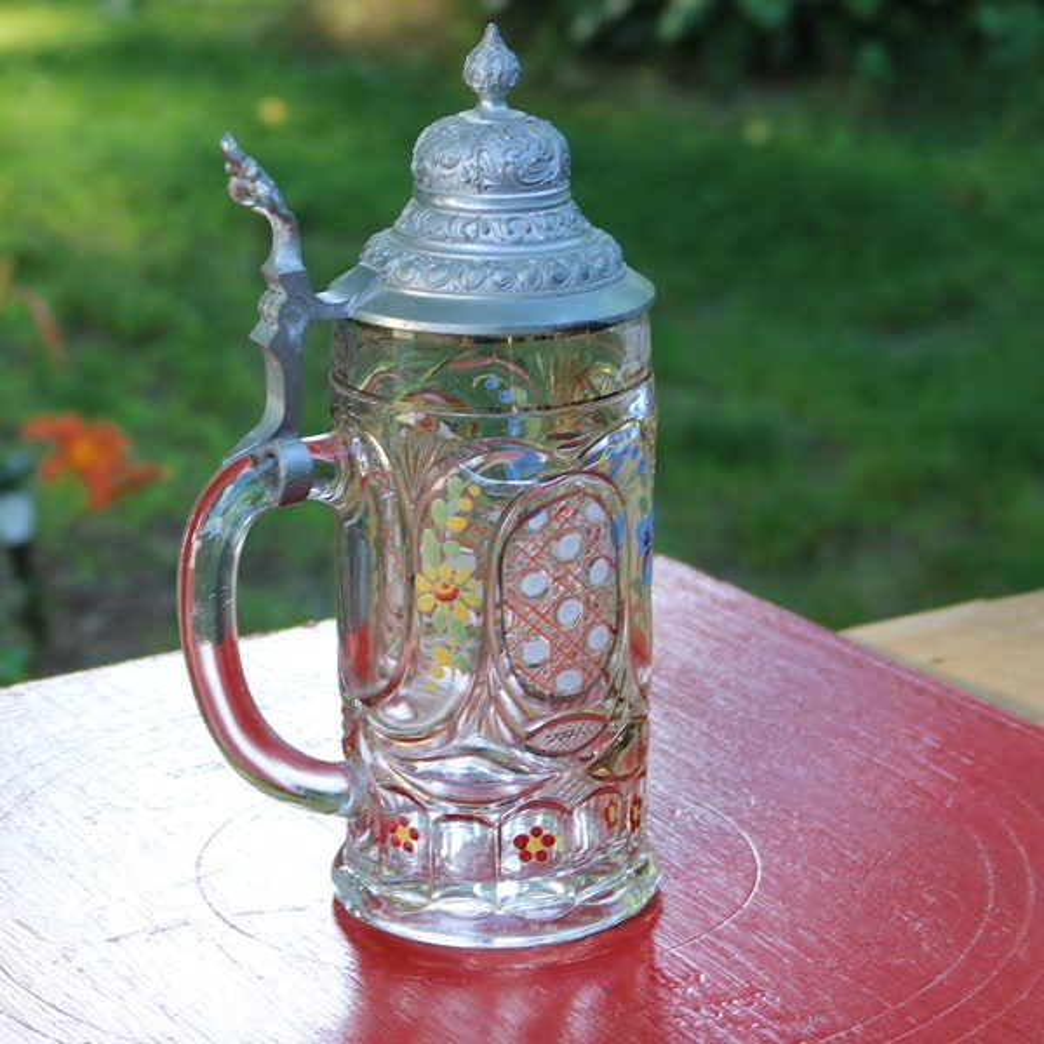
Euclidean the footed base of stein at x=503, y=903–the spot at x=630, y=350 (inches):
6.4
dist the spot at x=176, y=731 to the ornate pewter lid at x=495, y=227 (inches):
10.0
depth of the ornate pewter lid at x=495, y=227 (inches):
34.3
